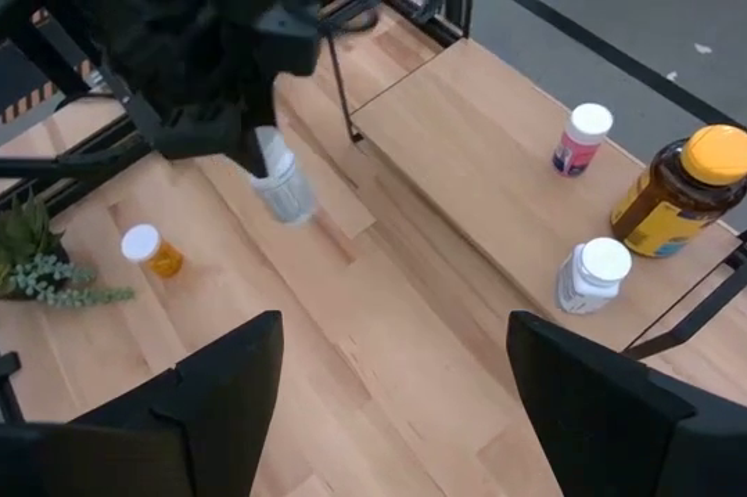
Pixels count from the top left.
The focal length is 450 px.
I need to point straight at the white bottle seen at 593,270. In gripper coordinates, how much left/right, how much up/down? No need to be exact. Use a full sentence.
The gripper should go 18 centimetres to the right and 9 centimetres down.
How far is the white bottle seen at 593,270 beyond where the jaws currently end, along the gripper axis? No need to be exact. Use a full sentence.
The forward distance from the fingertips along the gripper's axis to the white bottle seen at 593,270 is 25 centimetres.
